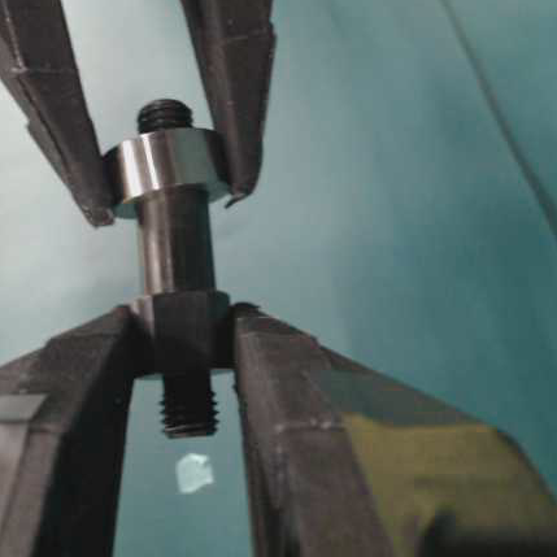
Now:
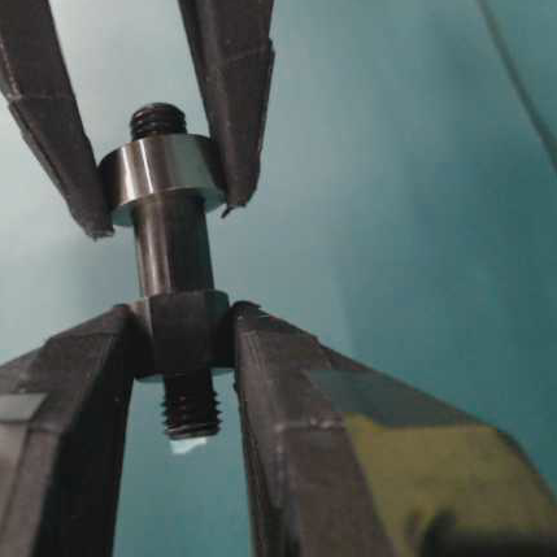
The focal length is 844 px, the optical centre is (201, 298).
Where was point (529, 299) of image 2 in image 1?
[524, 340]
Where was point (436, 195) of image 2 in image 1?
[433, 243]
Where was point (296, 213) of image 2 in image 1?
[299, 260]
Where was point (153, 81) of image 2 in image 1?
hidden
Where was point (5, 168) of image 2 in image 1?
[22, 219]
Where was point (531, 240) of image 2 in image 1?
[525, 285]
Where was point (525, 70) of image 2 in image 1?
[516, 127]
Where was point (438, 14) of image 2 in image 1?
[433, 77]
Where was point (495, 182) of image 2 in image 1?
[489, 231]
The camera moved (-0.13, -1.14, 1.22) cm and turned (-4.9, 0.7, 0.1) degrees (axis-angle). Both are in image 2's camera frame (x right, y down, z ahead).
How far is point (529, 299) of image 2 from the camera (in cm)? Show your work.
Match in image 1: (524, 340)
Lens distortion: small
Corrected for the turn = (524, 340) rotated by (4.9, -0.7, -0.1) degrees = (512, 267)
Shift in y = 267 − 299 = -32 px
Pixels from centre = 267 − 298 = -31 px
Depth = (focal length × move down − pixels from centre × move ahead) ÷ shift = (844 × (-1.14) − (-31) × 1.22) ÷ (-32) = (-962.16 − (-37.82)) ÷ (-32) = -924.34 ÷ (-32) = 28.9 cm
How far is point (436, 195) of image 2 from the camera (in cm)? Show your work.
Match in image 1: (433, 243)
Lens distortion: small
Corrected for the turn = (433, 243) rotated by (4.9, -0.7, -0.1) degrees = (424, 170)
Shift in y = 170 − 195 = -25 px
Pixels from centre = 170 − 298 = -128 px
Depth = (focal length × move down − pixels from centre × move ahead) ÷ shift = (844 × (-1.14) − (-128) × 1.22) ÷ (-25) = (-962.16 − (-156.16)) ÷ (-25) = -806 ÷ (-25) = 32.2 cm
